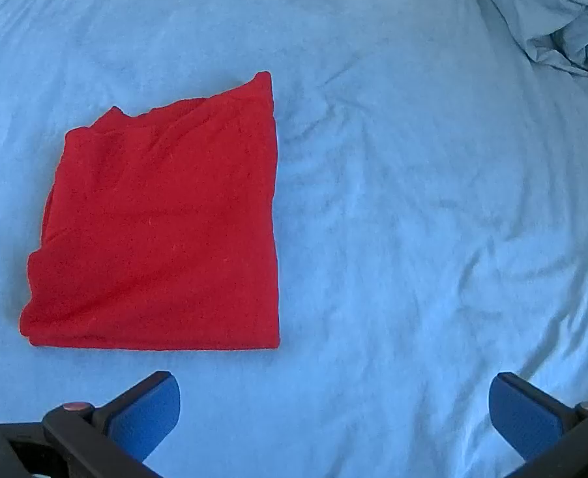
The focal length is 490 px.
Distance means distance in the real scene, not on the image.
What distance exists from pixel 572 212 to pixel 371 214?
217 mm

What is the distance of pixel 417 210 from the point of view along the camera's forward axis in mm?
463

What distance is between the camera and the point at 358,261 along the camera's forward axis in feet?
1.420

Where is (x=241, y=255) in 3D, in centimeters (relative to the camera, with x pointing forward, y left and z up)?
(41.1, 4.4, -1.4)

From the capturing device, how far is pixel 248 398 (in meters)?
0.368

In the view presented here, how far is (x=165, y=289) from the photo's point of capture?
1.294 ft

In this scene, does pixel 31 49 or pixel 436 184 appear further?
pixel 31 49

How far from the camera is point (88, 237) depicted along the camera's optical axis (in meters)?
0.424

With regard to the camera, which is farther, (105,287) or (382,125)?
(382,125)

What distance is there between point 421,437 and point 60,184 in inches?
16.53

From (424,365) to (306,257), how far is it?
0.140 metres

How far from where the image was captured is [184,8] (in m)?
0.683

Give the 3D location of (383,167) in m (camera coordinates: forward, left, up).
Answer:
(0.493, -0.091, 0.074)

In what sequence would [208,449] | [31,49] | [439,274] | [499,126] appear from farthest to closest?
1. [31,49]
2. [499,126]
3. [439,274]
4. [208,449]

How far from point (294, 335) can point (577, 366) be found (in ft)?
0.831

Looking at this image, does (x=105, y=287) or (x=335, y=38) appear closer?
(x=105, y=287)

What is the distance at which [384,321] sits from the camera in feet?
1.317

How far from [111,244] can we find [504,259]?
1.196ft

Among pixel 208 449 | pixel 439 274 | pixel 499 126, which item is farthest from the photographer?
pixel 499 126

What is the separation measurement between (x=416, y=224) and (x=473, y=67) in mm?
272

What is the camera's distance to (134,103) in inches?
22.08

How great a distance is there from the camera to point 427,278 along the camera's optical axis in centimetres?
42.2

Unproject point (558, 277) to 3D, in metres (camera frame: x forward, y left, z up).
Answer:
(0.416, -0.252, -0.032)
